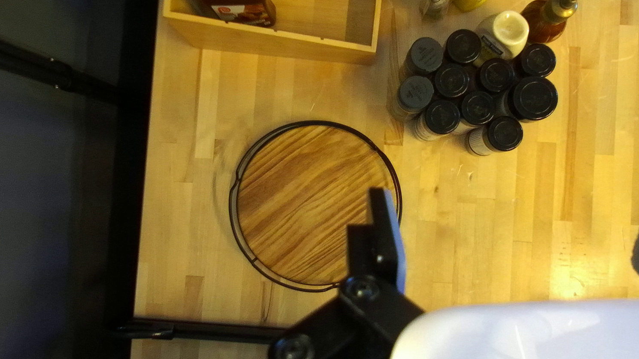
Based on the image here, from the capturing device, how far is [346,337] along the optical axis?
100mm

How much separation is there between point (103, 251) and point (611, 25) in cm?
93.0

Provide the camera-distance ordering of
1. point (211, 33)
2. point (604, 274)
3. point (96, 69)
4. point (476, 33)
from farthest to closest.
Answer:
point (96, 69) → point (604, 274) → point (211, 33) → point (476, 33)

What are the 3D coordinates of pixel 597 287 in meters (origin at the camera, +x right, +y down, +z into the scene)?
(0.410, 0.159, 0.657)

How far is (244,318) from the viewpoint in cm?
67.6

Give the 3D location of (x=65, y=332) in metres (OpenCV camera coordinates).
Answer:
(-0.417, 0.251, 0.755)

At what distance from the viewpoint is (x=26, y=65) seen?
641mm

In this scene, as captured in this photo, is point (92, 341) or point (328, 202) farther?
point (92, 341)

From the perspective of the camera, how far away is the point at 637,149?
653 mm

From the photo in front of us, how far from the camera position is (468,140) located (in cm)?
64.5

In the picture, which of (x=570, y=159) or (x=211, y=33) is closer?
(x=211, y=33)

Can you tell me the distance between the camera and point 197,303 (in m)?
0.679

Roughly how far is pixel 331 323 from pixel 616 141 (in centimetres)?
70.8

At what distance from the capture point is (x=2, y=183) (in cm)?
61.7

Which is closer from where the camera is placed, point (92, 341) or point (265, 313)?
point (265, 313)

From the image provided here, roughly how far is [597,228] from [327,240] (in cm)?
40.1

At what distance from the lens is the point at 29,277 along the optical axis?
2.205ft

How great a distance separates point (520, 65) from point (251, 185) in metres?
0.393

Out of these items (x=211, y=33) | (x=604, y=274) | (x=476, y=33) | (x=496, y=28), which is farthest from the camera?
(x=604, y=274)

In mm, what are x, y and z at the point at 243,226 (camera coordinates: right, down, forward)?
(-109, 67, 653)

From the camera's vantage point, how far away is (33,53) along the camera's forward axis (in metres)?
0.666

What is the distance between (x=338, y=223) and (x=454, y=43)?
0.287 metres

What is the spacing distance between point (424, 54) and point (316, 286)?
0.351 meters
